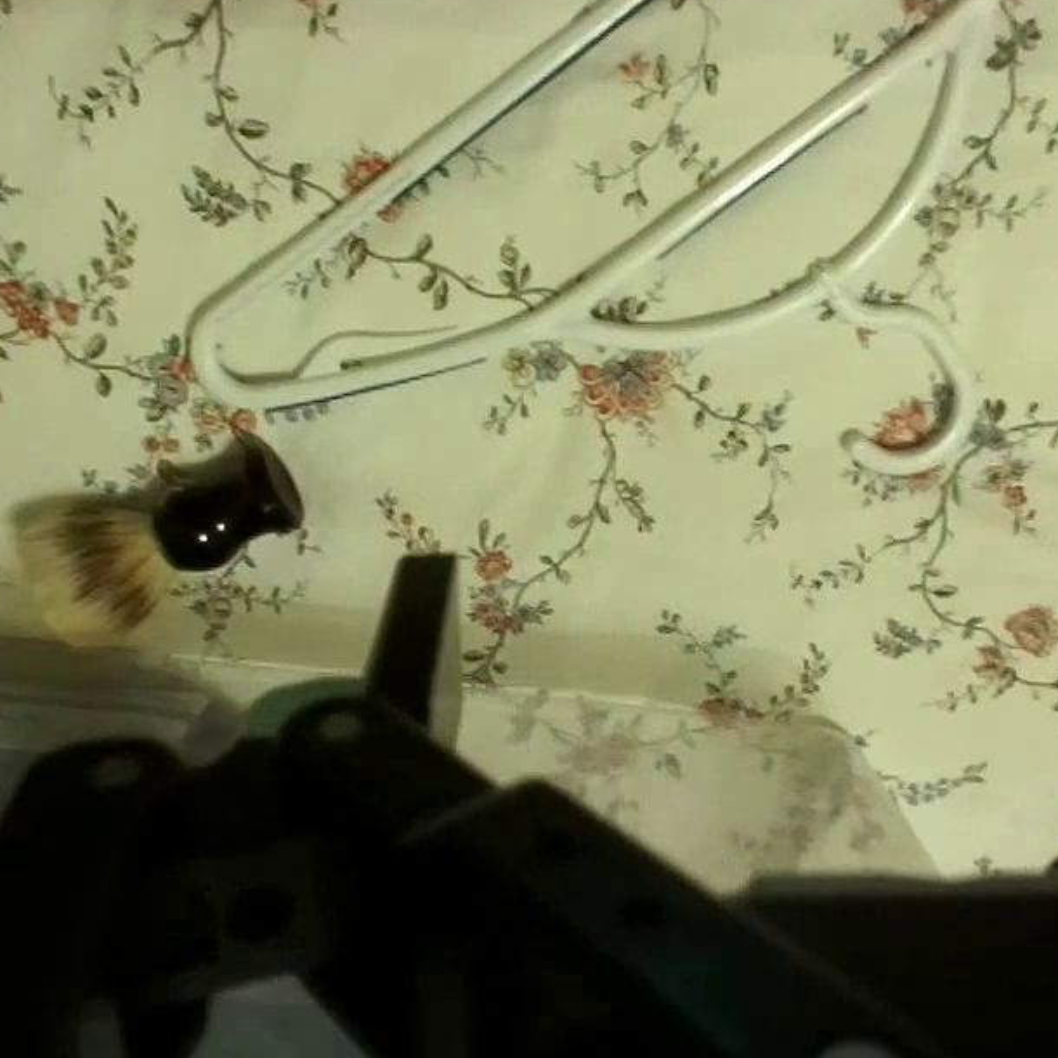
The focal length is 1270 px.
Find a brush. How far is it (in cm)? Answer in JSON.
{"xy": [104, 543], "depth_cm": 48.9}
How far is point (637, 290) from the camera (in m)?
0.487
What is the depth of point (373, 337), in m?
0.487
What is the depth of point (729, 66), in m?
0.455
